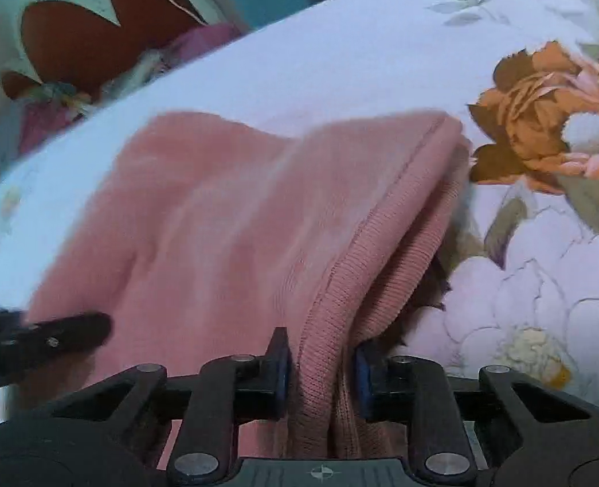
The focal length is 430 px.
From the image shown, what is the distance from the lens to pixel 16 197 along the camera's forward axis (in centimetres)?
63.4

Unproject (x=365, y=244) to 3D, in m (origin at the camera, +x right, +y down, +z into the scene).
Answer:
(0.021, 0.000, 0.134)

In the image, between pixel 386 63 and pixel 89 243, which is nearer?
pixel 89 243

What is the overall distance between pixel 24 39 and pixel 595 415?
215.8cm

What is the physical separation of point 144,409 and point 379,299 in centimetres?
8.4

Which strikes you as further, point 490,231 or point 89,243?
point 89,243

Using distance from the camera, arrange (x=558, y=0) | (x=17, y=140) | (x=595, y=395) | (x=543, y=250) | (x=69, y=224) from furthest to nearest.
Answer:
(x=17, y=140) > (x=69, y=224) > (x=558, y=0) > (x=543, y=250) > (x=595, y=395)

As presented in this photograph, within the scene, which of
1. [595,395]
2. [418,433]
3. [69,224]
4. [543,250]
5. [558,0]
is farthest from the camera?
[69,224]

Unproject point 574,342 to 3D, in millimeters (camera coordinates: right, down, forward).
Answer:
(103, 38, 134)

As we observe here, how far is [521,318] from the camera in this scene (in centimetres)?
15.2

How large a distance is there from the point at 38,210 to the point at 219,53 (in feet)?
1.08

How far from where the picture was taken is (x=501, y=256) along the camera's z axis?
0.558ft

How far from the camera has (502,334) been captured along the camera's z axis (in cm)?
15.3

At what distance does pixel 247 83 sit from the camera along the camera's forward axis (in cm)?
36.9

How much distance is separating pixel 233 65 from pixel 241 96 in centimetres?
7.8

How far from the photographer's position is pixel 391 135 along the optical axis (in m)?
0.17

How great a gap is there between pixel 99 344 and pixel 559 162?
0.778 feet

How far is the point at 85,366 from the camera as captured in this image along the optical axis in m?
0.19

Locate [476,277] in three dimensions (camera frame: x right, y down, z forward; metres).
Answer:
(0.075, 0.015, 0.171)

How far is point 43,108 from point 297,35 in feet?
5.19

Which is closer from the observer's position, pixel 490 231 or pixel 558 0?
pixel 490 231

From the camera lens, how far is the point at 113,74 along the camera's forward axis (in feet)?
5.22

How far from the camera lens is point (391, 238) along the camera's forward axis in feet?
0.45
